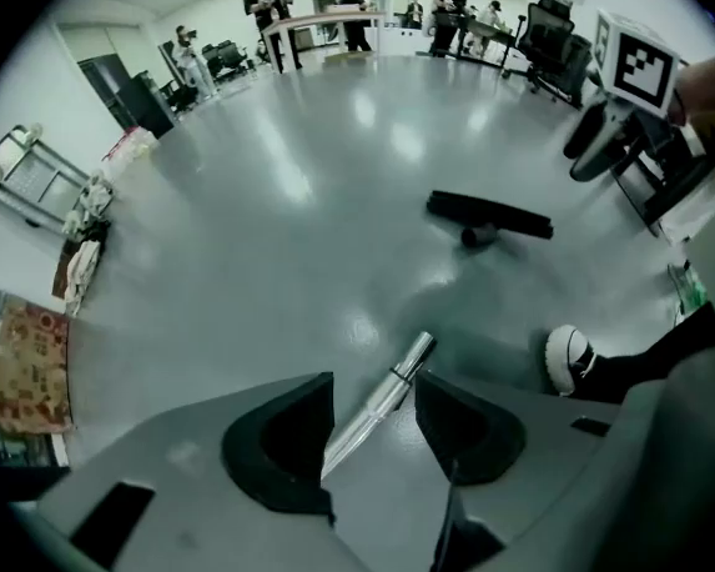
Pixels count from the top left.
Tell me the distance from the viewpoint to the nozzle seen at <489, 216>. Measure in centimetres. 31.1 centimetres
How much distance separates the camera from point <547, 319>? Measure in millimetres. 275 millimetres
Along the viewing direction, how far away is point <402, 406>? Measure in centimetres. 26.7 centimetres
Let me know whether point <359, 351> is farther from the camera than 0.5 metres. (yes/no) No
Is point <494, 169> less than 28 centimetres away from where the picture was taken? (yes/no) No
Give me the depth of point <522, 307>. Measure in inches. 11.4 inches
